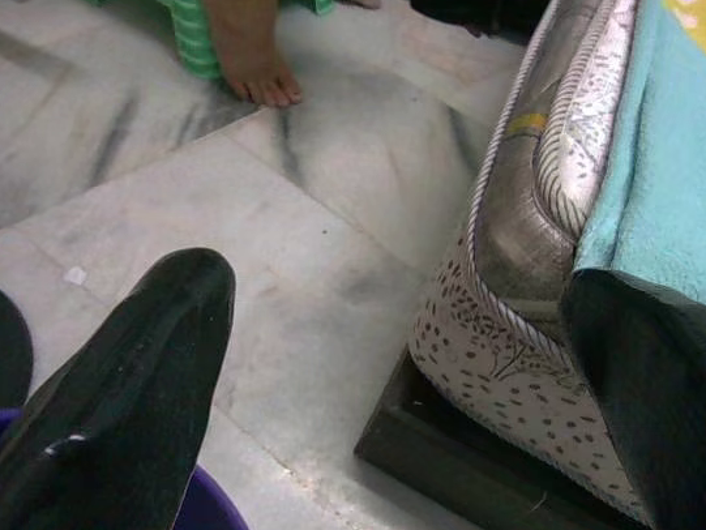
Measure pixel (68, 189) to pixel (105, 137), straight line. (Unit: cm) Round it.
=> 10 cm
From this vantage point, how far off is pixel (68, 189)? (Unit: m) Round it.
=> 0.74 m
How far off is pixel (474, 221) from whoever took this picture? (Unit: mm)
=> 306 mm
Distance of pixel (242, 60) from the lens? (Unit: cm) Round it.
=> 79 cm
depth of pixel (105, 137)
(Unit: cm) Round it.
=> 79 cm
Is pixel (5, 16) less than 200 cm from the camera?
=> yep
